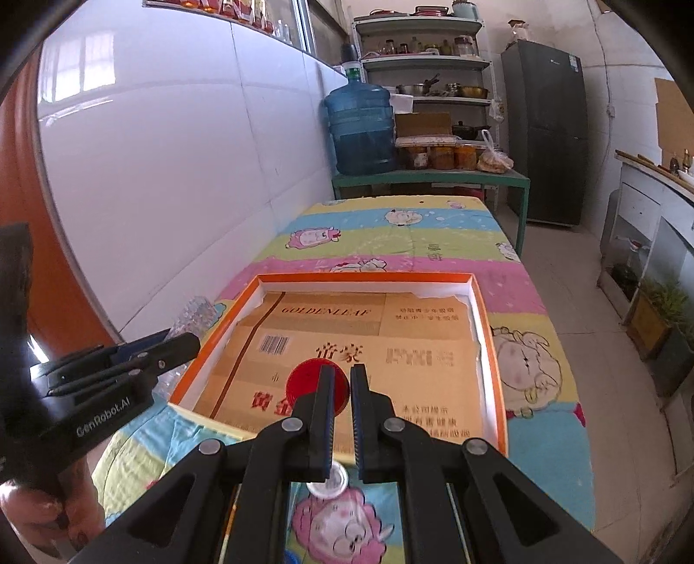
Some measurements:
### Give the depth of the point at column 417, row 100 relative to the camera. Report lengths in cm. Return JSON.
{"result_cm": 152.5}

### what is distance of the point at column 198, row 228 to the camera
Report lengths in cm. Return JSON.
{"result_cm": 38.0}

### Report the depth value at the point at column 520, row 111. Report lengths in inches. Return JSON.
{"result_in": 47.5}

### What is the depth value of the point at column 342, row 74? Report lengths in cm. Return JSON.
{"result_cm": 108.2}

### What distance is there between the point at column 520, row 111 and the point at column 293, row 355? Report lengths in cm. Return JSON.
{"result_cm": 215.7}

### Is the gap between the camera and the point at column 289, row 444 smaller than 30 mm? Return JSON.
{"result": false}

